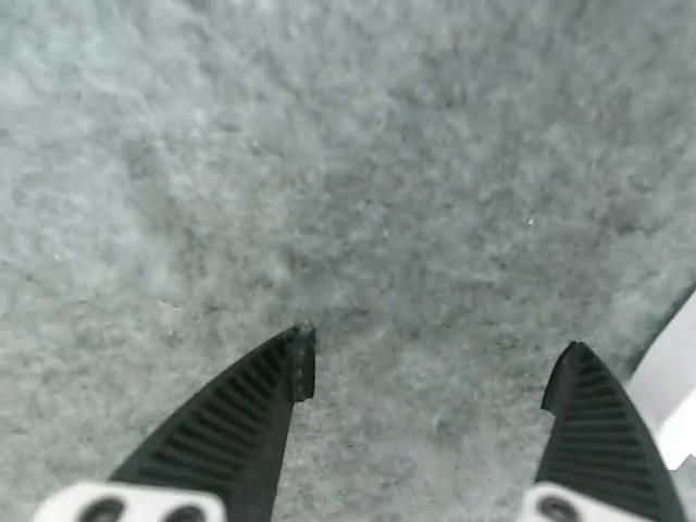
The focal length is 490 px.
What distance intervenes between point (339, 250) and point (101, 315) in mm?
59

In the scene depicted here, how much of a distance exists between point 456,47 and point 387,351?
0.235 ft

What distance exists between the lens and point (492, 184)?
0.362 feet

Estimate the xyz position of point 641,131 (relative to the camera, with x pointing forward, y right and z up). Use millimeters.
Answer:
(107, 61, 28)

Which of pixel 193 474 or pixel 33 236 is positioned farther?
pixel 33 236

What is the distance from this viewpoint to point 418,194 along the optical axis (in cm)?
11.0

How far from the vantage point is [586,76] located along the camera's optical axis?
10.3cm

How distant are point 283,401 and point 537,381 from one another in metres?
0.07

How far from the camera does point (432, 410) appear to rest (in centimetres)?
13.1

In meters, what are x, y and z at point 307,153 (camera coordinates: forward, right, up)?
(0.107, -0.011, 0.023)

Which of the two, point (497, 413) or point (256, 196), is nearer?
point (256, 196)

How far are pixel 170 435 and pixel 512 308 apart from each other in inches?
3.20

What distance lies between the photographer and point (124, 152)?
10.5 centimetres

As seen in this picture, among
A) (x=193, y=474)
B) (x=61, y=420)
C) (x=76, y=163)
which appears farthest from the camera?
(x=61, y=420)

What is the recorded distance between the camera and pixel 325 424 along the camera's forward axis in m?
0.13

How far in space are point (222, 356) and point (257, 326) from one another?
1.2 cm

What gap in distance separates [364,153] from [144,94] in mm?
47

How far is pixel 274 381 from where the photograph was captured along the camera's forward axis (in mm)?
104

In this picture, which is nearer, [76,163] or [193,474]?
[193,474]

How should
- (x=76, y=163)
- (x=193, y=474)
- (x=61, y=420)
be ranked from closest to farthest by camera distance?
1. (x=193, y=474)
2. (x=76, y=163)
3. (x=61, y=420)

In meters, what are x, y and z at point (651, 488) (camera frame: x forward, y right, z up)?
(0.078, 0.047, -0.036)

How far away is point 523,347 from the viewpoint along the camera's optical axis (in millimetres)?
125

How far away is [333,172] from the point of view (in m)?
0.11
